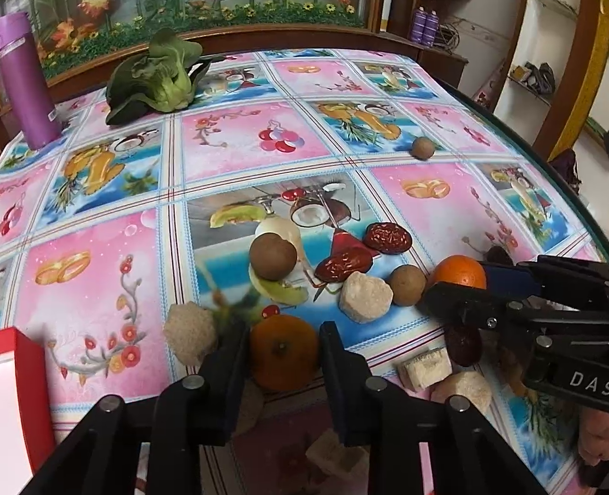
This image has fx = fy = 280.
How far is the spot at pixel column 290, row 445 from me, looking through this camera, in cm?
I'd estimate 10.1 centimetres.
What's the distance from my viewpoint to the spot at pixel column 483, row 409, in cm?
That's 9.6 centimetres.
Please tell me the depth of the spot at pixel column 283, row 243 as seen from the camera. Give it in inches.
Estimated at 5.7 inches.
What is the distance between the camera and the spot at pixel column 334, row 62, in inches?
16.1 inches or so.
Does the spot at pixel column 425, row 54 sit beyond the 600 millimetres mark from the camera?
yes
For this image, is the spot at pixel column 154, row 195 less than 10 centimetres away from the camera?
no
